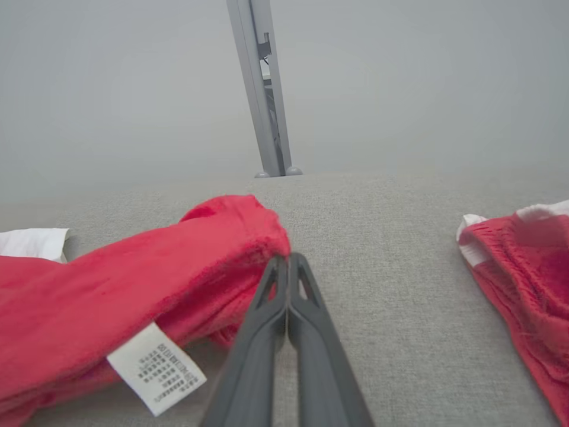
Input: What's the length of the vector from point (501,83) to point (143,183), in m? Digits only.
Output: 0.797
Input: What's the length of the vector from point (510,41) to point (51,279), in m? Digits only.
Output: 0.691
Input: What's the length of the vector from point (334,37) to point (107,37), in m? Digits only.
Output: 0.427
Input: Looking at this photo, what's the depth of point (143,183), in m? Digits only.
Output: 0.749
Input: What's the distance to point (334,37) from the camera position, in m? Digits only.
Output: 0.534
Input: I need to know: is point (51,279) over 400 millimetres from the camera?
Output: nope
